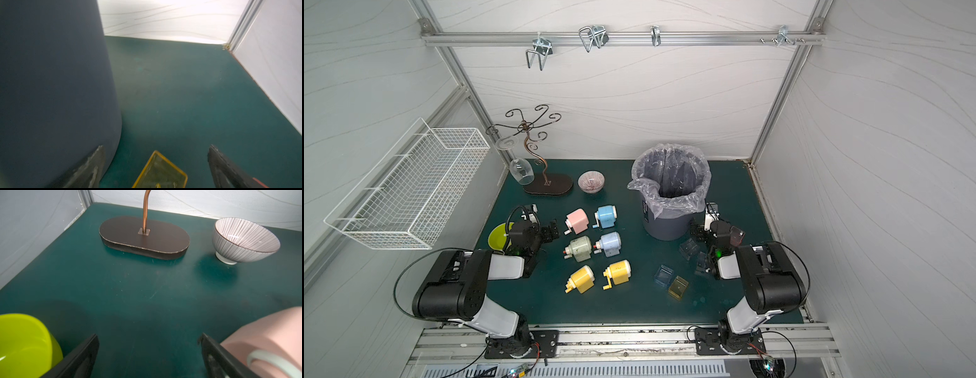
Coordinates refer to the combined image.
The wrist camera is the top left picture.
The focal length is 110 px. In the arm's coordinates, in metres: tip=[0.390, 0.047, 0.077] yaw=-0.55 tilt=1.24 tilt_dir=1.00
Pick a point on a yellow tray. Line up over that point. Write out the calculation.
Yellow tray: at (159, 171)
Where the gripper would land: (152, 165)
Gap right in the image ≈ 0.008 m
Gap up in the image ≈ -0.005 m
Image right, in the arm's axes = (cos(yaw), sin(yaw)) = (cos(-0.55), sin(-0.55)) = (0.853, -0.523)
Image up, in the arm's axes = (-sin(yaw), cos(yaw)) = (0.523, 0.853)
Move = gap right * image right + gap up * image up = 0.008 * (0.853, -0.523) + (-0.005) * (0.523, 0.853) = (0.004, -0.008) m
Target = tip + move = (0.390, 0.047) + (0.004, -0.008) = (0.394, 0.039) m
Distance to move = sqrt(0.004^2 + (-0.008)^2) = 0.009 m
Lined up already (within 0.02 m)? 0.009 < 0.02, so yes
